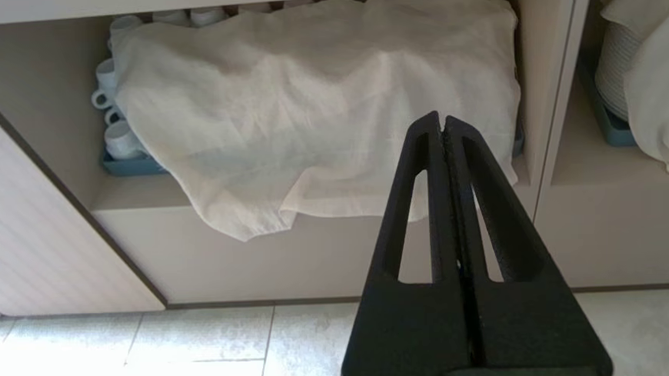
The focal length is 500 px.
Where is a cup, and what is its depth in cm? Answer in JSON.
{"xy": [123, 144], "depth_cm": 92.0}
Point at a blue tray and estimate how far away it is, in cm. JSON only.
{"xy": [615, 128], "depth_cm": 89.8}
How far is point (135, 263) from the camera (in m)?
1.028
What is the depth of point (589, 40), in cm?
101.3
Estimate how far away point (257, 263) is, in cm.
103.2
